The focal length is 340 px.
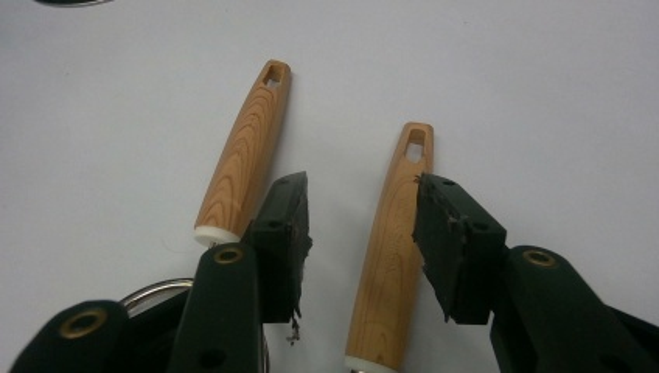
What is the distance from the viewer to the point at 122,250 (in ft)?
0.559

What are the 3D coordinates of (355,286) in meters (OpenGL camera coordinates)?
(0.012, -0.046, -0.154)

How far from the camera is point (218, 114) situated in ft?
0.678

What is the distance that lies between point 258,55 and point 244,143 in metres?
0.093

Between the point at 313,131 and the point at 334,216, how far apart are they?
5.5cm

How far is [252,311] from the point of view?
56 mm

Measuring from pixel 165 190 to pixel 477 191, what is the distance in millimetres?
166

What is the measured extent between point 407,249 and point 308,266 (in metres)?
0.048

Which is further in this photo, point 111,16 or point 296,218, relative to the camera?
point 111,16

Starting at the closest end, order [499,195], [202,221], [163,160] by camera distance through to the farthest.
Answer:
1. [202,221]
2. [499,195]
3. [163,160]

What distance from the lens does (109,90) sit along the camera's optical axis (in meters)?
0.224

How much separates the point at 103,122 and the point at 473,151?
0.223 metres

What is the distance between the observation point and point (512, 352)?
0.063 metres

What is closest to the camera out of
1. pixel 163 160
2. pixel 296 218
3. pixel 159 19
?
pixel 296 218

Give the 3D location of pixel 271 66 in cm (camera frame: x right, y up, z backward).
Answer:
(-3.5, 7.3, -20.4)

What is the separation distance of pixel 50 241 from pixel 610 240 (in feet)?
0.907

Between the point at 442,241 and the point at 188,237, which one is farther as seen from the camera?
the point at 188,237

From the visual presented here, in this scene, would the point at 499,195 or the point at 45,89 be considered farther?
the point at 45,89

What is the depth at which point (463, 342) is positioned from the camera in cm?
14.0

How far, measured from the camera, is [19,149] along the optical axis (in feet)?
0.676

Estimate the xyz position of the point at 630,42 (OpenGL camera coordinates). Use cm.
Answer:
(18.6, 8.8, -20.8)

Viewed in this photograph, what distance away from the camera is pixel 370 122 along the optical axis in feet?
0.640

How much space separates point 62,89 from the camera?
228mm
